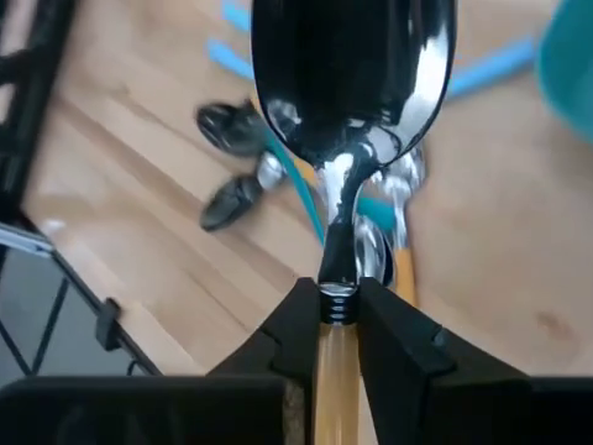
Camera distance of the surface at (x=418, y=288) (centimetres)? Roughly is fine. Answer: 28 centimetres.
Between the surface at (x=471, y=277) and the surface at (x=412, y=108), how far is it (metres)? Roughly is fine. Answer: ~0.20 metres
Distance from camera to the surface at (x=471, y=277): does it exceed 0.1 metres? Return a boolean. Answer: True
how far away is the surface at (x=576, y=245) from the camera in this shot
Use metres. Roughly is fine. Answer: 0.23 metres.
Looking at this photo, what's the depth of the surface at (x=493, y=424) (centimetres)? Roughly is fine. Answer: Maybe 4 centimetres.
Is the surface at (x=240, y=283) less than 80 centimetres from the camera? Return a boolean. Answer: True
